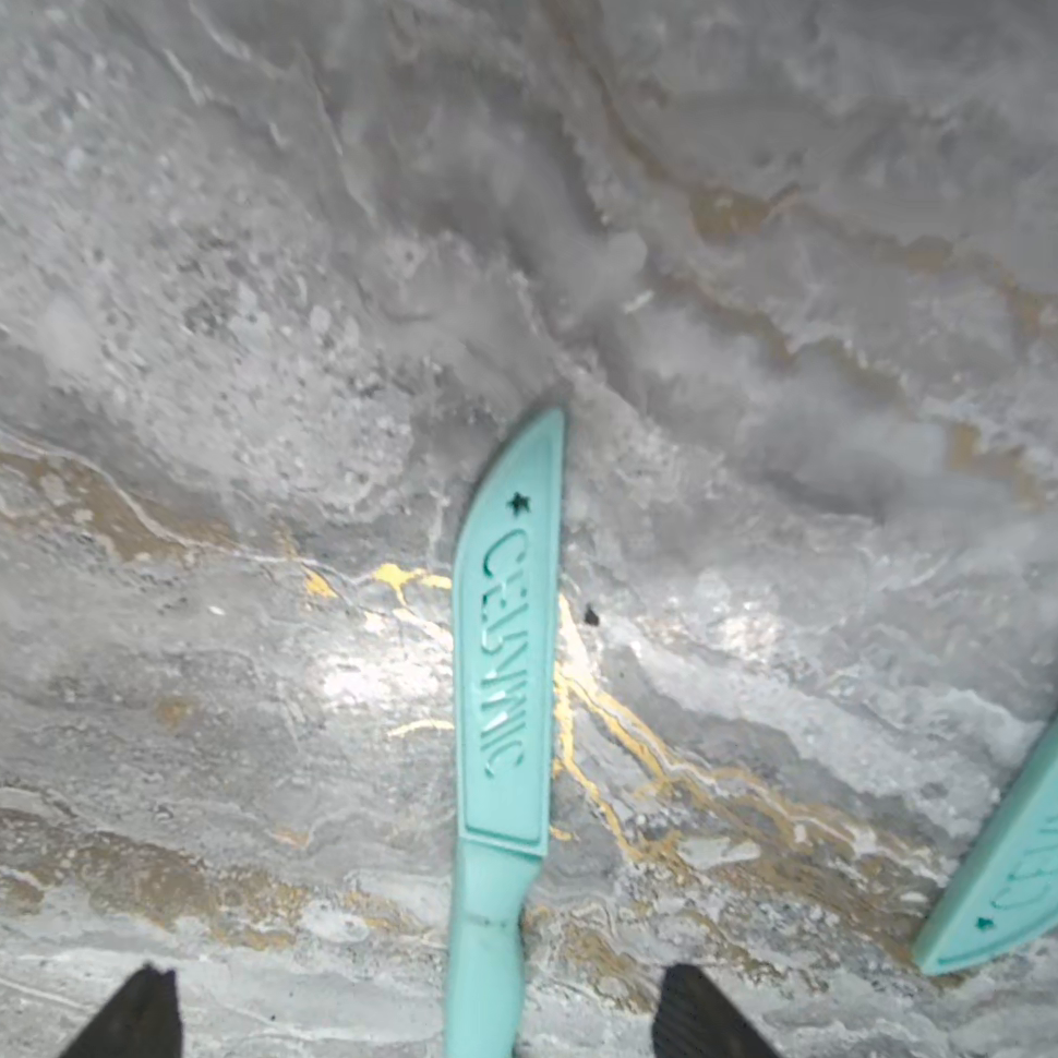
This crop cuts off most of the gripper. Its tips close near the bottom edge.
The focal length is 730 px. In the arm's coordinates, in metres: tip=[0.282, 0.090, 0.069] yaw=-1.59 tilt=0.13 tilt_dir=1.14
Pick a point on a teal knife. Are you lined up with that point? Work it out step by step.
Teal knife: pixel (506, 565)
Where the gripper would land: (461, 742)
Gap right in the picture ≈ 0.007 m
Gap up in the picture ≈ 0.036 m
Picture right, in the arm's axes = (cos(yaw), sin(yaw)) = (cos(-1.59), sin(-1.59)) = (-0.019, -1.000)
Picture up, in the arm's axes = (-sin(yaw), cos(yaw)) = (1.000, -0.019)
Move = gap right * picture right + gap up * picture up = 0.007 * (-0.019, -1.000) + 0.036 * (1.000, -0.019) = (0.036, -0.008) m
Target = tip + move = (0.282, 0.090) + (0.036, -0.008) = (0.318, 0.082) m
Distance to move = sqrt(0.036^2 + (-0.008)^2) = 0.037 m
Lined up (within 0.02 m)? 0.037 >= 0.02, so no
